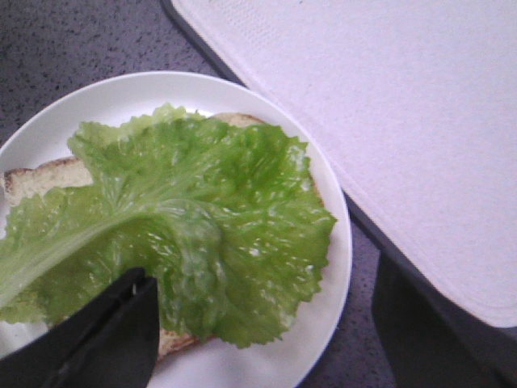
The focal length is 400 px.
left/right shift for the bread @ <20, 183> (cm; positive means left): +11.7
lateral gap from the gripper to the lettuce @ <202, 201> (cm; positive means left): +2.8
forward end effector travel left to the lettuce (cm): 6.6
